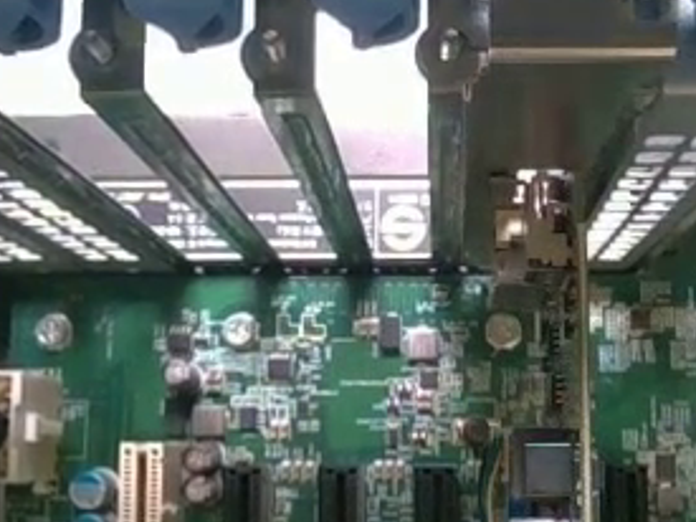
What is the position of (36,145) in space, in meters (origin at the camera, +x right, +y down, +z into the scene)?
(-0.043, -0.016, 0.144)

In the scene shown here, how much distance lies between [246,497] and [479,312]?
0.214ft

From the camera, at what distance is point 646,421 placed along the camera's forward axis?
8.44 inches

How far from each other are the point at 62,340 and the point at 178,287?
2.8 cm

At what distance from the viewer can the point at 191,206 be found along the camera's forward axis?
0.18 metres

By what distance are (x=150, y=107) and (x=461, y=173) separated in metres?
0.05

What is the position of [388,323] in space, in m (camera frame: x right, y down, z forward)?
(0.009, 0.014, 0.223)

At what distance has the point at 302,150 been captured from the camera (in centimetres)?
14.3

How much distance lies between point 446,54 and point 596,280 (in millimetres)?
116

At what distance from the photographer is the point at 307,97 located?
12.2 centimetres

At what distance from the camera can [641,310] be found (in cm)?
22.0

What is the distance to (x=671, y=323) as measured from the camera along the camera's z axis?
21.8 cm

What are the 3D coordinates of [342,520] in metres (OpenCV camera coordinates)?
(-0.001, 0.056, 0.212)

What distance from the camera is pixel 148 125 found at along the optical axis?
0.441ft

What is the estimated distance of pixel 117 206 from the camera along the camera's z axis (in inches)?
7.05

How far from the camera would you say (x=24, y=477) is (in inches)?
8.19

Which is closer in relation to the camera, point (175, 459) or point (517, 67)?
point (517, 67)

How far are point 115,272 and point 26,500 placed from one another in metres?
0.05

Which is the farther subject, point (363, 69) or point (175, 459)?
point (175, 459)

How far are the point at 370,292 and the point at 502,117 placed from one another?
0.10 metres
